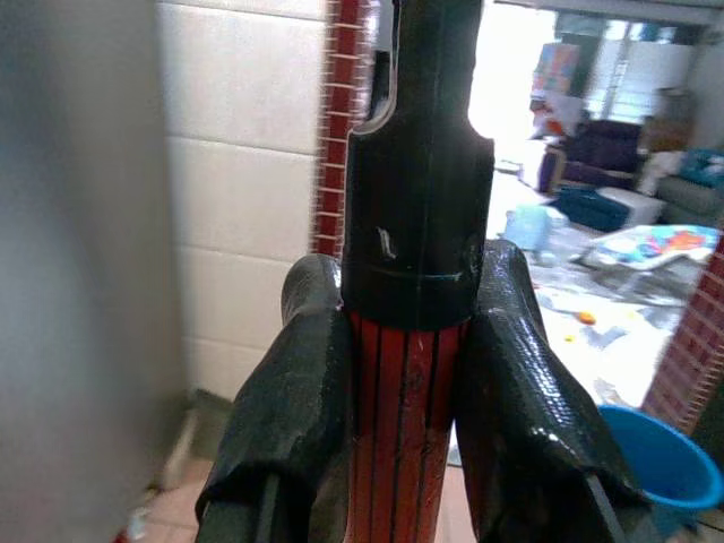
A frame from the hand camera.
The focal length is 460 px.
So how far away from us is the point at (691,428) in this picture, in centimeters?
104.4 cm
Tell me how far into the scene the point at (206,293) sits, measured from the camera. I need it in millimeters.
1014 mm
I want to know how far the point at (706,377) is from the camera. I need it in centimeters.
99.9 cm
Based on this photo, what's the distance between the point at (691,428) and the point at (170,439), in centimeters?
115.9 cm
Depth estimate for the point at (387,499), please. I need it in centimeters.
8.9 cm
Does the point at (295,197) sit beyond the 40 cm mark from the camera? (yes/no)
Yes
